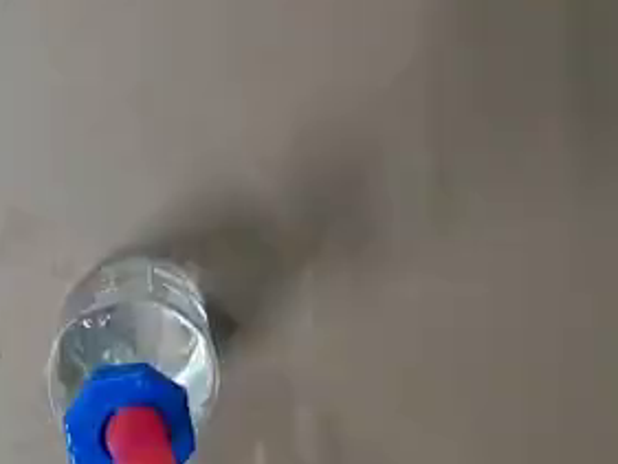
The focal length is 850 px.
est. distance the point at x=20, y=168 to the dropper bottle at x=133, y=381	11.9cm
the point at x=509, y=262 camera range	35.2cm
dist the point at x=592, y=249 to the point at x=236, y=383	15.1cm
the dropper bottle at x=133, y=381-the point at x=236, y=383 closer to camera	the dropper bottle at x=133, y=381
the point at x=458, y=280 or the point at x=113, y=405 nearer camera	the point at x=113, y=405
distance from camera to the point at x=141, y=348	25.0cm
